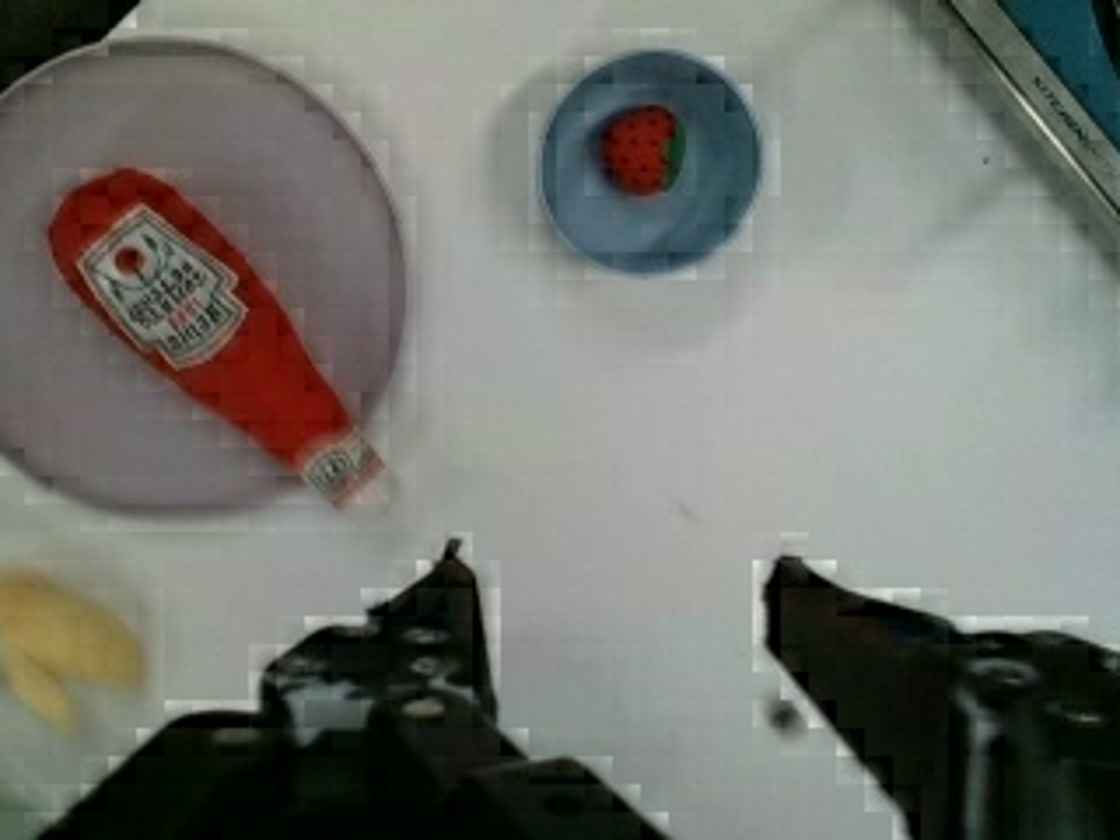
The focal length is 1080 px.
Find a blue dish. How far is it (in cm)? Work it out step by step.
Pixel: (652, 236)
Edge pixels: (572, 243), (730, 84)
Apparent span = √((730 − 572)² + (243 − 84)²) = 224 px
Actual span ≈ 10.8 cm
Distance = focal length × actual span ÷ apparent span = 1080 × 10.8 ÷ 224 = 52.1 cm
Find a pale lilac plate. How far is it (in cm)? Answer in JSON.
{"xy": [29, 435], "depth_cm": 54.5}
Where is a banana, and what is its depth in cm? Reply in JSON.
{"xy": [33, 635], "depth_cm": 54.6}
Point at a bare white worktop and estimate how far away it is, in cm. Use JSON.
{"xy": [743, 404], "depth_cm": 56.7}
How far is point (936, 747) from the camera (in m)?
0.13
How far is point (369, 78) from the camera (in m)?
0.56
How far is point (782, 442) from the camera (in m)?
0.57
